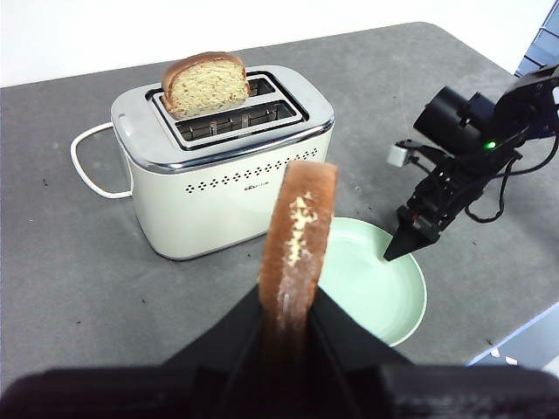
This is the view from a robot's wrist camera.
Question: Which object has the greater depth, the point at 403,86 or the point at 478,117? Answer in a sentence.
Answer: When the point at 403,86 and the point at 478,117 are compared by camera distance, the farther is the point at 403,86.

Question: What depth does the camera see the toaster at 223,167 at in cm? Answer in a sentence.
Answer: The toaster at 223,167 appears at a camera distance of 40.9 cm.

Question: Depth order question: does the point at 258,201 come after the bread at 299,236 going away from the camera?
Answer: yes

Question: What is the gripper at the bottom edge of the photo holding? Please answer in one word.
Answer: Bread

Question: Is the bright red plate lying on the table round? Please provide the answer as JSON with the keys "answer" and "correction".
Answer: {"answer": "yes", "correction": "The plate is pale green, not bright red."}

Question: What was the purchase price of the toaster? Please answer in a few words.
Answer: Cannot be determined from the photo.

